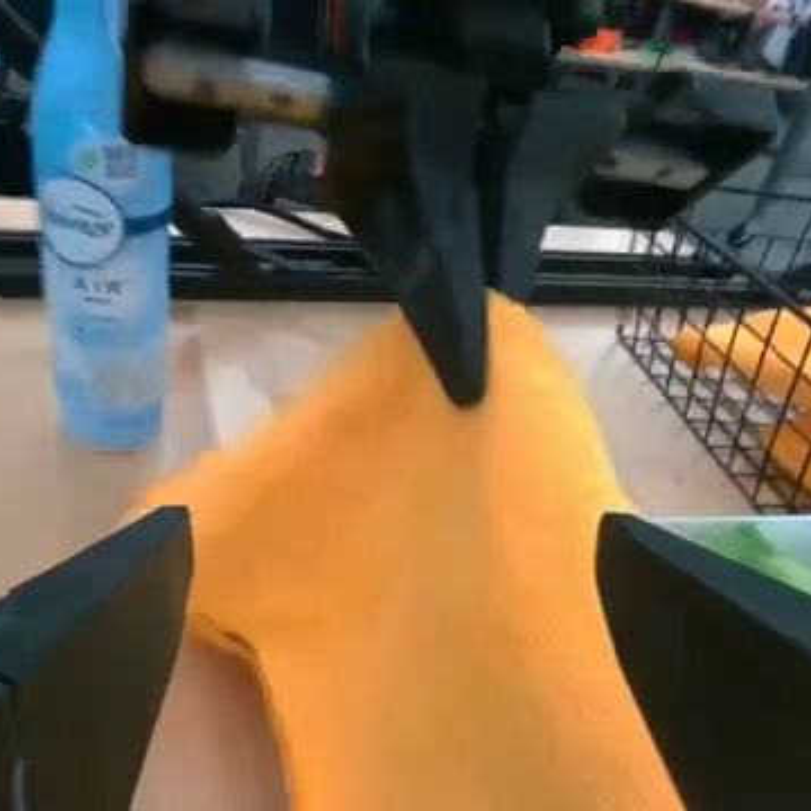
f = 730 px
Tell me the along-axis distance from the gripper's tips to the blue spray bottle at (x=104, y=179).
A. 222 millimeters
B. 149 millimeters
A
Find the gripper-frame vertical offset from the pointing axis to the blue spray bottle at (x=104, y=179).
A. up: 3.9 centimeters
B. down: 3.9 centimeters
A
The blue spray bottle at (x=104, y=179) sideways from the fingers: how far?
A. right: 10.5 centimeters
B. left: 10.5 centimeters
B
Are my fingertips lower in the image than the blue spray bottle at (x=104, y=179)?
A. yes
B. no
A
